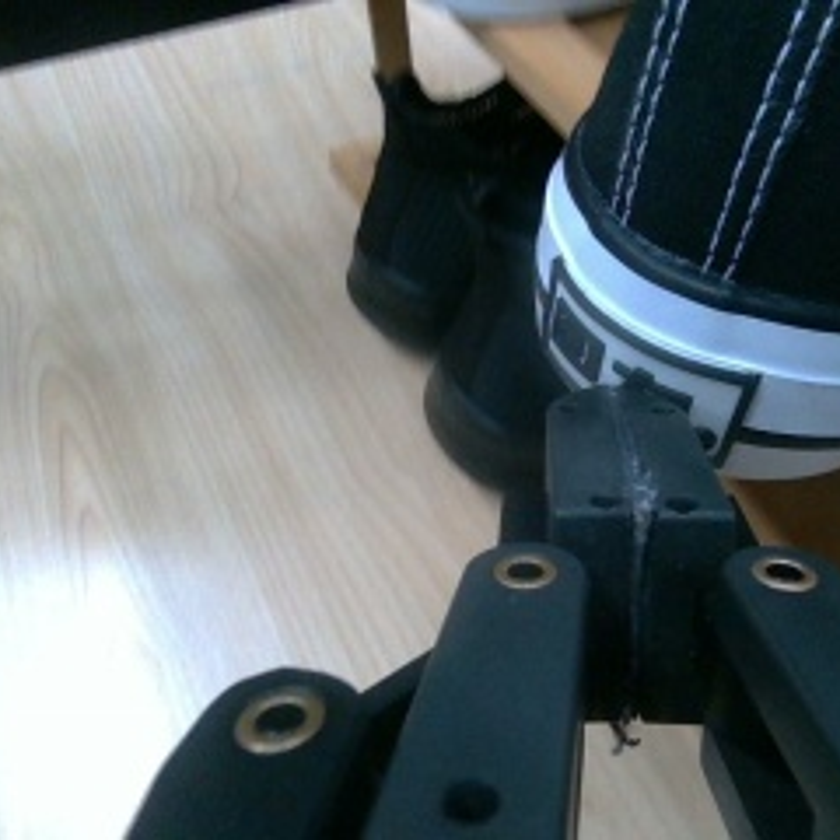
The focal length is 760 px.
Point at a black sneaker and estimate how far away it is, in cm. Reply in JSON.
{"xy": [456, 145], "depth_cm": 29.2}
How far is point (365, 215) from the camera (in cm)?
34.1
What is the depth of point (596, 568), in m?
0.085
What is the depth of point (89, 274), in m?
0.406
